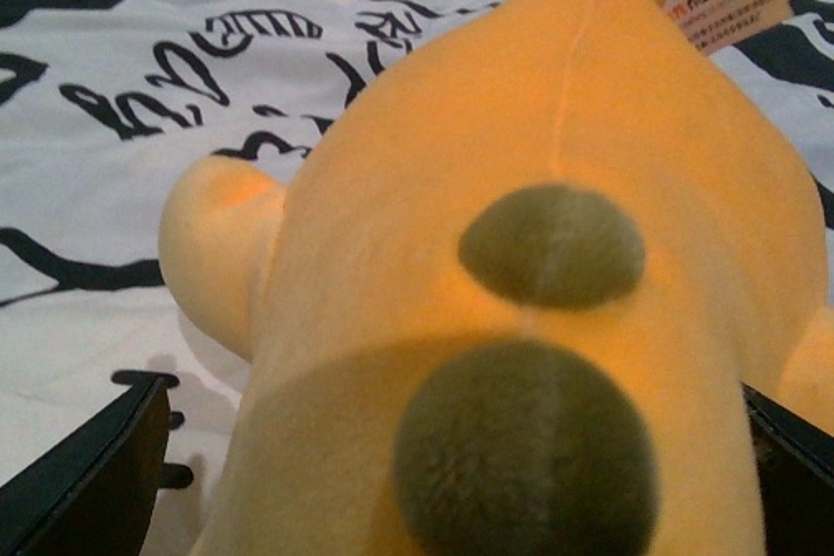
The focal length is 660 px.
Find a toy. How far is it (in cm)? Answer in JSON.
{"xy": [563, 80], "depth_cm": 12.2}
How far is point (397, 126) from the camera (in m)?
0.12
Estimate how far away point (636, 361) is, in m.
0.07
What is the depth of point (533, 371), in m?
0.07
